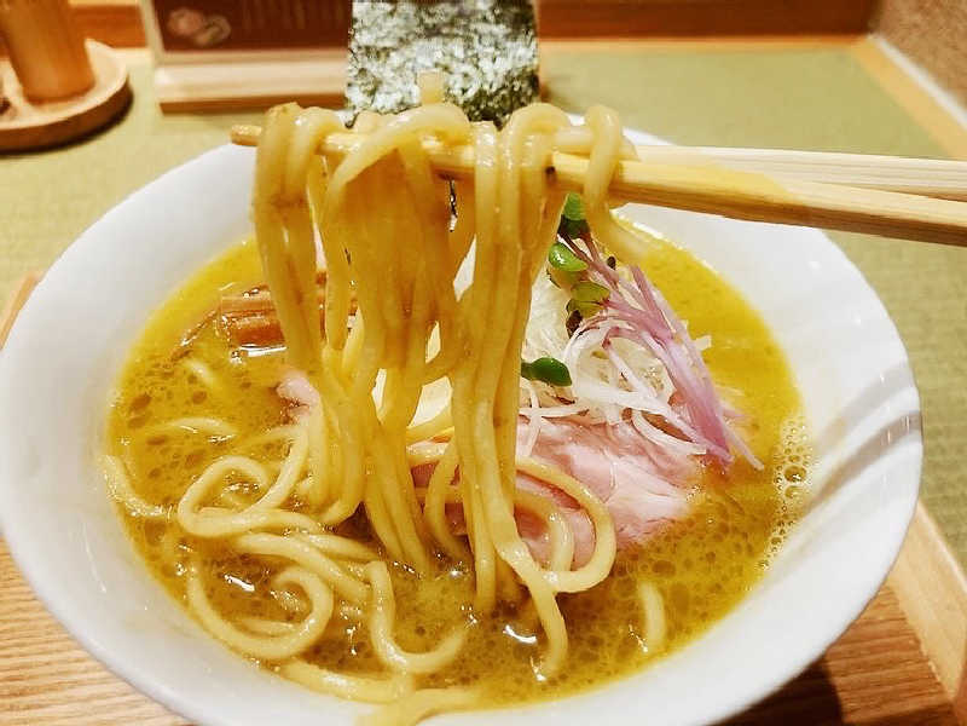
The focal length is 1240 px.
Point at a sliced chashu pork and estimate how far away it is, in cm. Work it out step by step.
Position in the image: (582, 459)
Endpoints: (281, 397), (687, 502)
Apparent size = √((687 - 281)² + (502 - 397)²) = 419 px
Actual size ≈ 10.0 cm
Depth = focal length · actual size / apparent size = 1240 · 10.0 / 419 = 29.6 cm
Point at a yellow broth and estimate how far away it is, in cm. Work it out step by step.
Position in the image: (441, 595)
Endpoints: (108, 445), (785, 528)
Apparent size = √((785 - 108)² + (528 - 445)²) = 682 px
Actual size ≈ 16.0 cm
Depth = focal length · actual size / apparent size = 1240 · 16.0 / 682 = 29.1 cm
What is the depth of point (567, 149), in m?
0.230
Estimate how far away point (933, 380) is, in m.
0.365
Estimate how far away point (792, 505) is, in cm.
28.9
